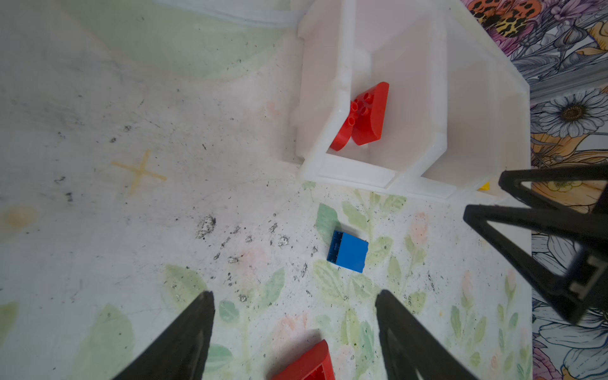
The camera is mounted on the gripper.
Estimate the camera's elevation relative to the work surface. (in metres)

It's 0.182 m up.

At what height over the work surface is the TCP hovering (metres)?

The tips are 0.095 m up.

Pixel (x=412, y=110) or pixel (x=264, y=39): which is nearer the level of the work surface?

Pixel (x=264, y=39) is lower.

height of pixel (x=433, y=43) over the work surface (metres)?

Its height is 0.074 m.

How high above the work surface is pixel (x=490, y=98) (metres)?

Its height is 0.075 m.

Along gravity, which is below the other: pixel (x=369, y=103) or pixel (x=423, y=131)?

Pixel (x=369, y=103) is lower.

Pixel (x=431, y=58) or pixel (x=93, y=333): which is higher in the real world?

Pixel (x=431, y=58) is higher.

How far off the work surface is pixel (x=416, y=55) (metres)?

It's 0.062 m up.

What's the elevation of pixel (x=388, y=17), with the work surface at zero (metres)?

It's 0.045 m up.

